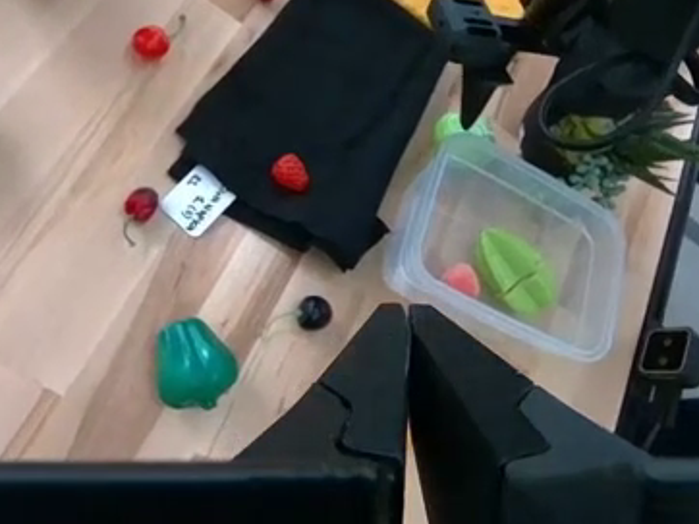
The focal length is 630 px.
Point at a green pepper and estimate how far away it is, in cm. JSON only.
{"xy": [197, 368], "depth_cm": 37.9}
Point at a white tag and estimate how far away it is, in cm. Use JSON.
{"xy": [197, 200], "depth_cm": 44.1}
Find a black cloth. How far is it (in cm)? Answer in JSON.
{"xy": [323, 95], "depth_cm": 49.9}
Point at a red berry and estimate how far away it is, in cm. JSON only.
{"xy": [151, 39], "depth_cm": 44.0}
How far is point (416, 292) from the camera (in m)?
0.461
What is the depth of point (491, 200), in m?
0.546
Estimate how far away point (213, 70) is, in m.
0.474
